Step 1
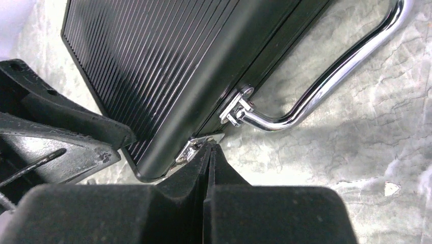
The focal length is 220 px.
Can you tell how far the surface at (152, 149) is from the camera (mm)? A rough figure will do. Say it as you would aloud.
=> one hundred sixty millimetres
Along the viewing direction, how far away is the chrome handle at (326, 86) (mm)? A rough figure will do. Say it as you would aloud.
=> one hundred thirty-seven millimetres
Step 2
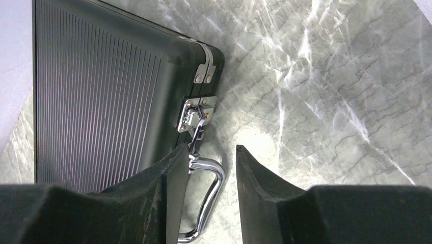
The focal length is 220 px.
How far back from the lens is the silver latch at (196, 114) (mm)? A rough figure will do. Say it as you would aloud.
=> one hundred sixty-nine millimetres
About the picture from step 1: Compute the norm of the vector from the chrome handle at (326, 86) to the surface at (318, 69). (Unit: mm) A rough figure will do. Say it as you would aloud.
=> sixteen millimetres
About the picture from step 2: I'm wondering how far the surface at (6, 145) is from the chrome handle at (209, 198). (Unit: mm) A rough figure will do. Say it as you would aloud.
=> six hundred nine millimetres
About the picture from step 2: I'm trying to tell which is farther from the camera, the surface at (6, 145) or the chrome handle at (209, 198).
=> the surface at (6, 145)
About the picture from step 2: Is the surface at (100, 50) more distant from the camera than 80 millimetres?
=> yep
